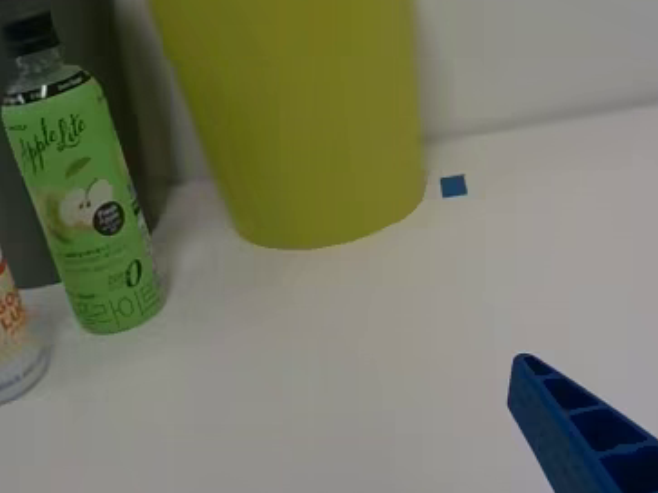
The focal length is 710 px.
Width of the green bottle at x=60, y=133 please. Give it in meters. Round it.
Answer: approximately 0.06 m
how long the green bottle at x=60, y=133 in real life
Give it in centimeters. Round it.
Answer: approximately 20 cm
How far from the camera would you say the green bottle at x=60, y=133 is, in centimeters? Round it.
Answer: approximately 42 cm
